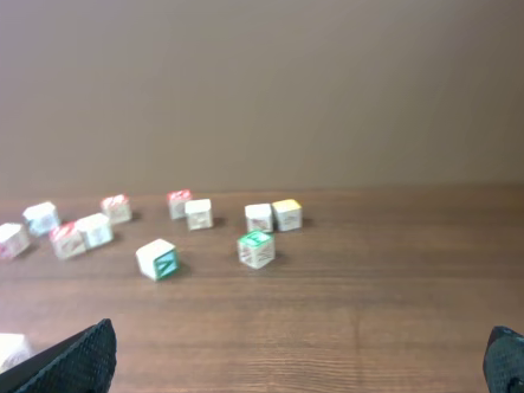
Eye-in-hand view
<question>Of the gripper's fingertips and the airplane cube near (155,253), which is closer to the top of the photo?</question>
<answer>The airplane cube near (155,253).</answer>
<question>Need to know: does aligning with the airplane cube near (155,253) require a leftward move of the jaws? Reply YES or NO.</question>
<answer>YES.</answer>
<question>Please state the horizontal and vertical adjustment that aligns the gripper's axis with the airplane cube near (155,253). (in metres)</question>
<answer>0.159 m to the left / 0.151 m down.</answer>
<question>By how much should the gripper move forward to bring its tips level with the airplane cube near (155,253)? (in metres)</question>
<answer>0.282 m.</answer>
